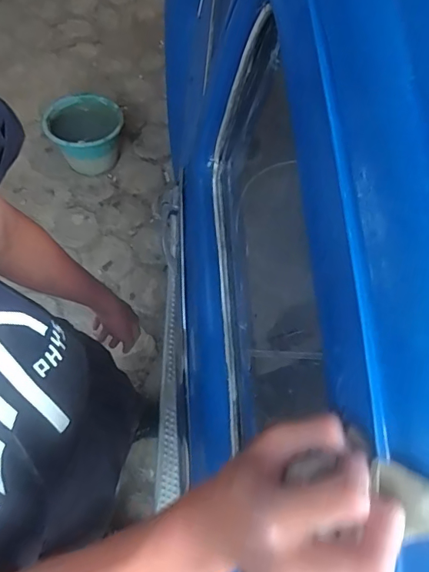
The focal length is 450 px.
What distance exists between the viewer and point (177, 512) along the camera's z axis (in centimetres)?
28.7

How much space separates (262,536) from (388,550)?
61 millimetres

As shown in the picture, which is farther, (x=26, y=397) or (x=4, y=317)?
(x=26, y=397)

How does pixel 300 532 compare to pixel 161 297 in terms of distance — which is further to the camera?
pixel 161 297

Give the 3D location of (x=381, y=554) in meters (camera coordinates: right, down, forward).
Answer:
(0.078, 0.126, 0.209)

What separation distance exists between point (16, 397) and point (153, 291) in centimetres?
126.7

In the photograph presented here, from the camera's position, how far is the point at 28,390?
1.151 feet

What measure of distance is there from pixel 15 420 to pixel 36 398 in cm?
2.2

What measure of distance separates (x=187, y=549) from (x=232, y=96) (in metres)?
0.585

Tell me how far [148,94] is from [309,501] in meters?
2.161

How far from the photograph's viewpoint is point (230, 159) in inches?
28.88

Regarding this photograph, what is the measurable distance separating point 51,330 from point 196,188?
1.630ft

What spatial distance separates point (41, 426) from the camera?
378 mm

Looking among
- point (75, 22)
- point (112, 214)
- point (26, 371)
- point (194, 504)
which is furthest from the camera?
point (75, 22)

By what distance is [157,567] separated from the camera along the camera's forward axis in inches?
11.42

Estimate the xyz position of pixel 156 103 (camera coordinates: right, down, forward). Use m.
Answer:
(-0.267, -0.840, 2.060)

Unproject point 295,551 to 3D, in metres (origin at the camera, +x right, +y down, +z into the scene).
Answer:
(0.040, 0.132, 0.223)

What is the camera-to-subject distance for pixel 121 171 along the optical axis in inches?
76.04

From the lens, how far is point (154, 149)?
6.446 ft

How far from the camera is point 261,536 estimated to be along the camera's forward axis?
0.230 m

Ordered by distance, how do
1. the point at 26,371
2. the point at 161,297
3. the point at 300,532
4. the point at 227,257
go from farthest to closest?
1. the point at 161,297
2. the point at 227,257
3. the point at 26,371
4. the point at 300,532

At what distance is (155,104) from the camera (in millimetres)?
2067

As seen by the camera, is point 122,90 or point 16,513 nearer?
point 16,513
